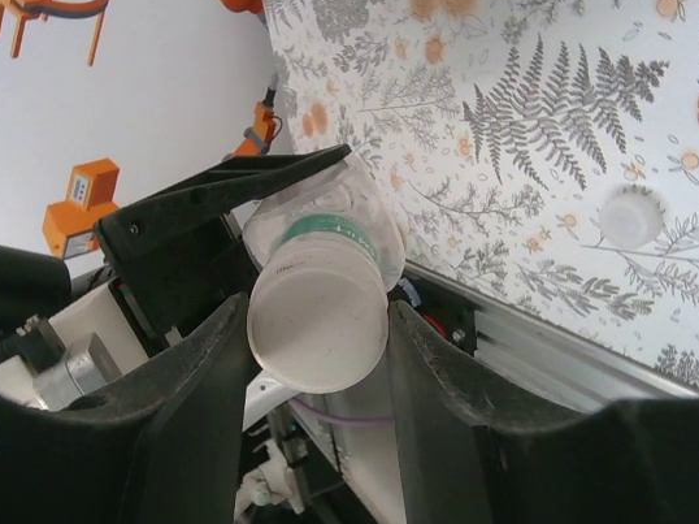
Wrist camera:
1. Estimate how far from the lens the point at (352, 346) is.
Roughly 5.6 inches.
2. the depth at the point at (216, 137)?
Roughly 28.8 inches.
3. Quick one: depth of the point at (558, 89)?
Roughly 12.8 inches.
